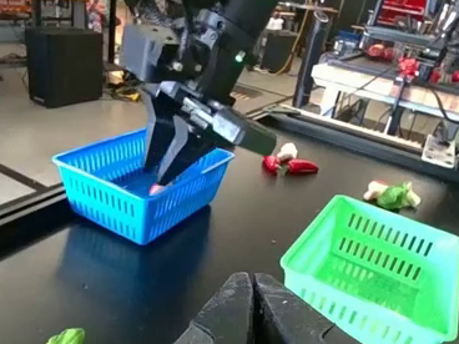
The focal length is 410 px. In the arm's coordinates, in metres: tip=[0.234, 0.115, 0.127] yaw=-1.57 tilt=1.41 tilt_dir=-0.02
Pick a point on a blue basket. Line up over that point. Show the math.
Blue basket: at (142, 185)
Where the gripper would land: below the picture
Offset right in the picture ≈ -0.079 m
Offset up in the picture ≈ 0.320 m
Picture right, in the arm's axes = (cos(yaw), sin(yaw)) = (cos(-1.57), sin(-1.57)) = (0.001, -1.000)
Picture up, in the arm's axes = (-sin(yaw), cos(yaw)) = (1.000, 0.001)
Move = offset right * picture right + offset up * picture up = -0.079 * (0.001, -1.000) + 0.320 * (1.000, 0.001) = (0.320, 0.079) m
Target = tip + move = (0.234, 0.115) + (0.320, 0.079) = (0.554, 0.194) m
Length of the move = sqrt(0.320^2 + 0.079^2) = 0.330 m
Lined up before the move (within 0.02 m)? 0.330 >= 0.02, so no
